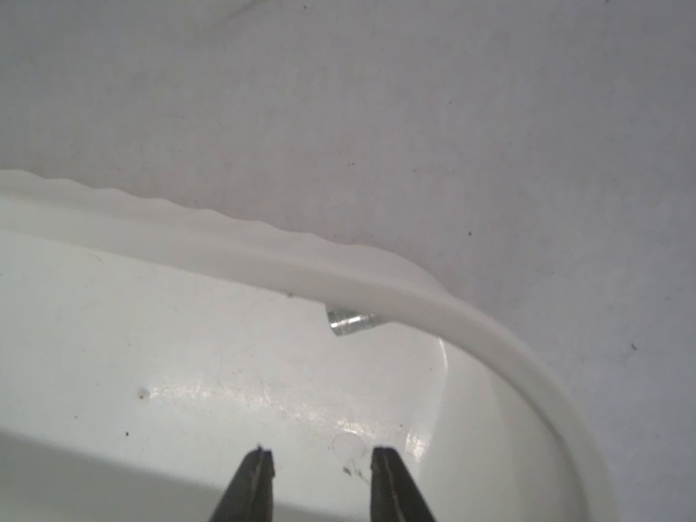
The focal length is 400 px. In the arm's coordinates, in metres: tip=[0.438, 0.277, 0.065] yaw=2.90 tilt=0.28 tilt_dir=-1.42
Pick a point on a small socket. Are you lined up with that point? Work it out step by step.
Small socket: pixel (349, 324)
Spot straight below the gripper: (339, 376)
Gap right in the image: about 0.003 m
Gap up in the image: about 0.018 m
Image right, in the arm's axes = (cos(yaw), sin(yaw)) = (cos(2.90), sin(2.90)) = (-0.971, 0.239)
Image up, in the arm's axes = (-sin(yaw), cos(yaw)) = (-0.239, -0.971)
Move = gap right * image right + gap up * image up = 0.003 * (-0.971, 0.239) + 0.018 * (-0.239, -0.971) = (-0.007, -0.017) m
Target = tip + move = (0.438, 0.277) + (-0.007, -0.017) = (0.431, 0.260) m
Length of the move = sqrt((-0.007)^2 + (-0.017)^2) = 0.018 m
Lined up (within 0.02 m)? 0.018 < 0.02, so yes
